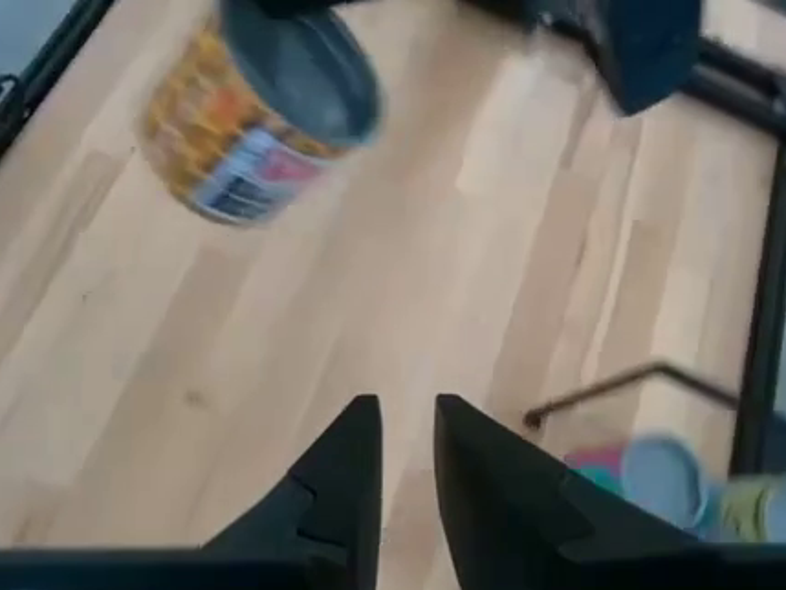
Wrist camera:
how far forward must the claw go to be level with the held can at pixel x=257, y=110 9.0 centimeters
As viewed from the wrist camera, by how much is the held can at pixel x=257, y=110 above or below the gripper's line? up: 5.4 centimeters
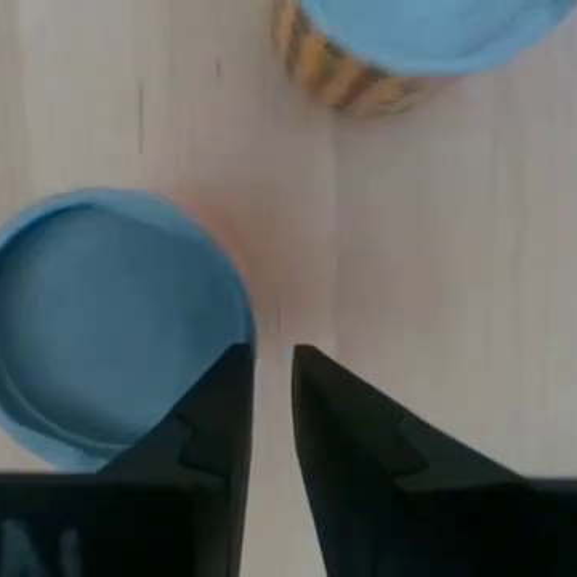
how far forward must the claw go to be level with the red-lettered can 1.5 centimeters
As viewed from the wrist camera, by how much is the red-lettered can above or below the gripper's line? up: 0.5 centimeters
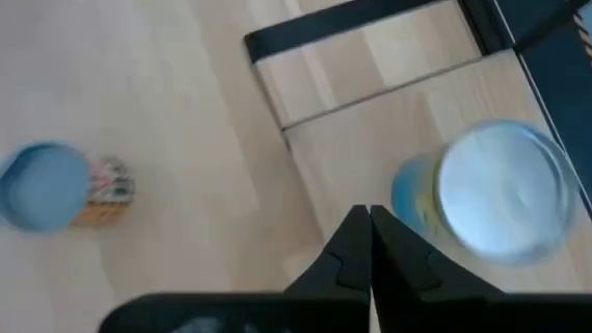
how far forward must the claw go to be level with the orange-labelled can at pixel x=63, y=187 11.4 centimeters
